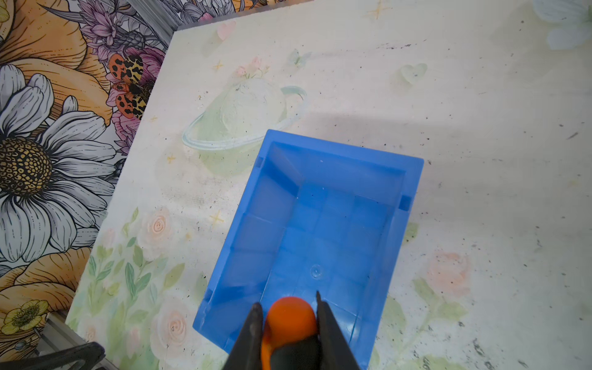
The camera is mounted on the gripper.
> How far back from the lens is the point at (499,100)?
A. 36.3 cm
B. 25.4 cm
B.
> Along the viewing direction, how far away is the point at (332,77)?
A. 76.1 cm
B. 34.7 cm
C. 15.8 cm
B.
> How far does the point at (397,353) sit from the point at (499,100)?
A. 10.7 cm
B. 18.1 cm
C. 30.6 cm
C.
